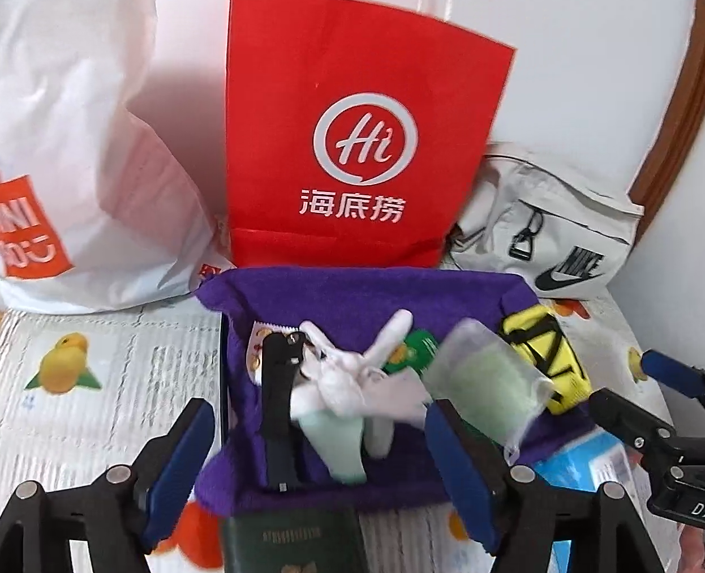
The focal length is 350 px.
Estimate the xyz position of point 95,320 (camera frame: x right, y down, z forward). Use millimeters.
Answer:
(-242, 28, 264)

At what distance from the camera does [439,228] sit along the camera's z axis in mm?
346

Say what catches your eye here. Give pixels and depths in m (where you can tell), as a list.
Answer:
- white plastic bag (60,158): 0.143 m
- white glove (355,390): 0.213 m
- purple towel (360,296): 0.338 m
- red paper bag (360,146): 0.270 m
- mesh drawstring pouch (490,390)

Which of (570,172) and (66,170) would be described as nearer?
(66,170)

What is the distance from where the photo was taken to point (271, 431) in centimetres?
22.9

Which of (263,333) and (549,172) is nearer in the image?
(263,333)

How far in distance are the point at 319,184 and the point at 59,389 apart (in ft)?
0.961

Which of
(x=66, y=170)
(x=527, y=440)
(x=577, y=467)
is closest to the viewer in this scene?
(x=66, y=170)

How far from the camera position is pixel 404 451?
251 millimetres

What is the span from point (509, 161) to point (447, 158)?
0.099 m

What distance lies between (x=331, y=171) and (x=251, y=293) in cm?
12.8

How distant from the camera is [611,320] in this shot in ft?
1.514

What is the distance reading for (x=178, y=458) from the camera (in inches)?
2.98

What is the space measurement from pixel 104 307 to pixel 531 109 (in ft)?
1.811

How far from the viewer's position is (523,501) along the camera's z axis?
63 millimetres

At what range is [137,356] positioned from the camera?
0.831 feet

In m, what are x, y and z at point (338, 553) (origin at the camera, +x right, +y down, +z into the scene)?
(-0.004, 0.140, 0.144)

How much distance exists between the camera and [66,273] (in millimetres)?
199
